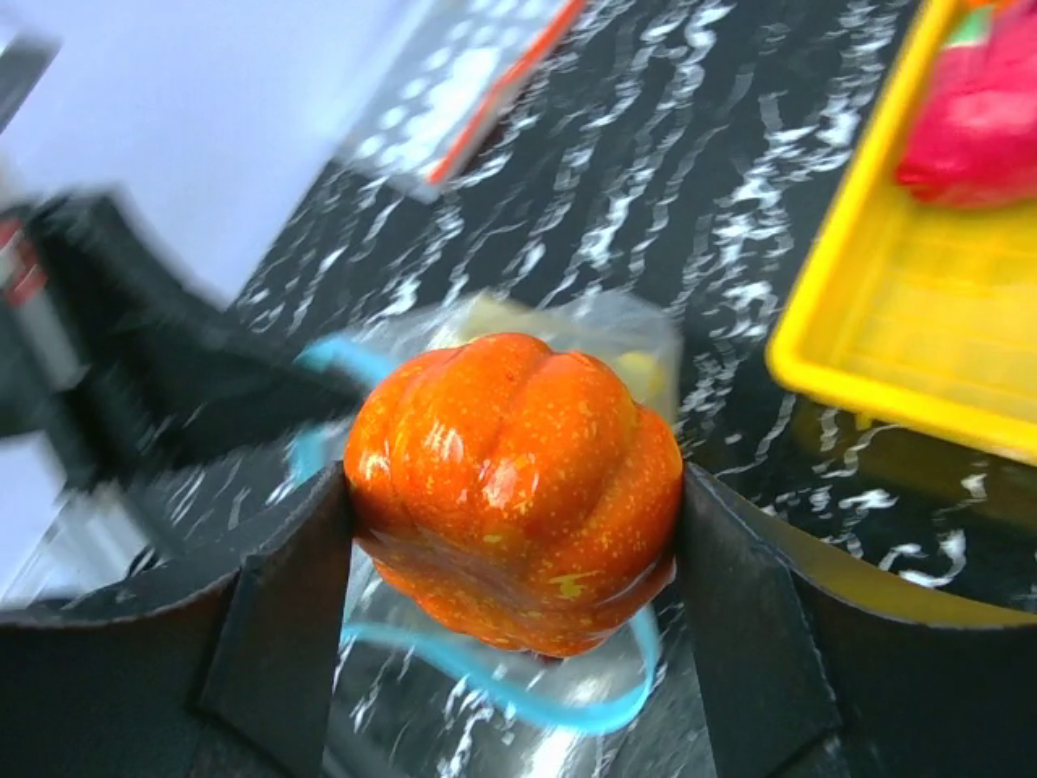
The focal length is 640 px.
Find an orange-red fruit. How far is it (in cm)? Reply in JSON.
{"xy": [516, 487], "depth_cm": 11.3}
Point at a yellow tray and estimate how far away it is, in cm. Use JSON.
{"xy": [909, 324], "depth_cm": 36.2}
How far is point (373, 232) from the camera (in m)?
0.63
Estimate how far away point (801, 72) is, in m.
0.47
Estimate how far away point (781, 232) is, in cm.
42.5
